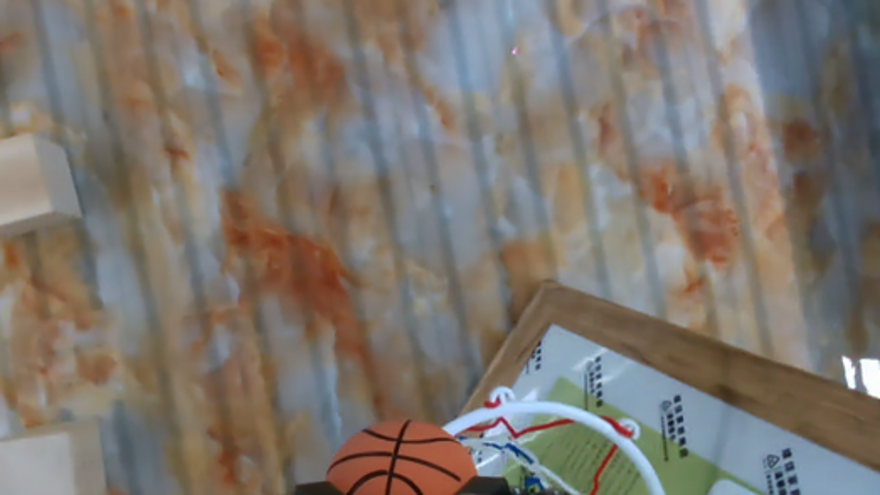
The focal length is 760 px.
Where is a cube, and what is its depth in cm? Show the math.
Pixel: (14, 170)
Opposite edges: (3, 141), (26, 230)
Apparent span = √((26 - 3)² + (230 - 141)²) = 92 px
Real span ≈ 6.5 cm
Distance = focal length · real span / apparent span = 760 · 6.5 / 92 = 53.7 cm
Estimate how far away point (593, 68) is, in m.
0.62
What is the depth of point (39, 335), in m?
0.60
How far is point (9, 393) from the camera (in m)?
0.60
